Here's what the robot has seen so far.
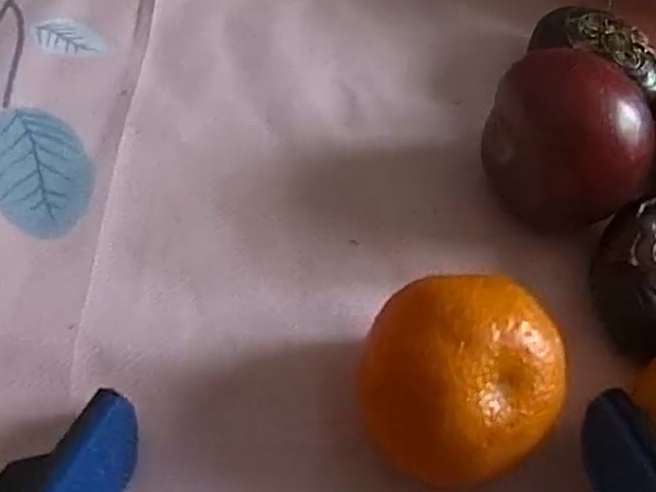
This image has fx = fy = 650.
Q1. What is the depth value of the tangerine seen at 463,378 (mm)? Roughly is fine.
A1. approximately 99 mm

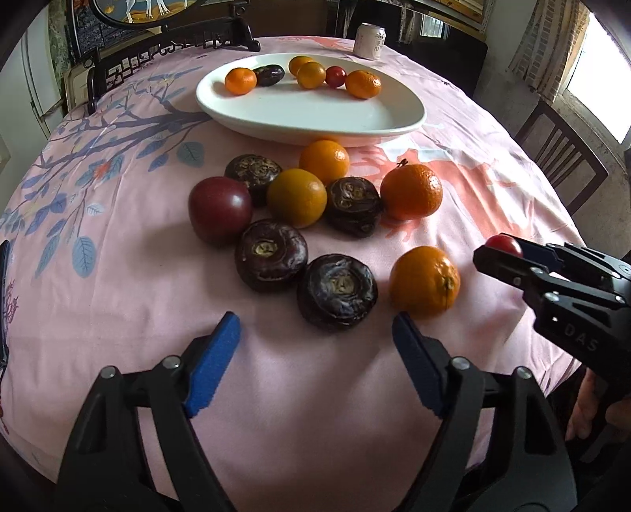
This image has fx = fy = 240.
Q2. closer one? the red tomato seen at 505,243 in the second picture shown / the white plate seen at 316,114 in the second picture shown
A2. the red tomato

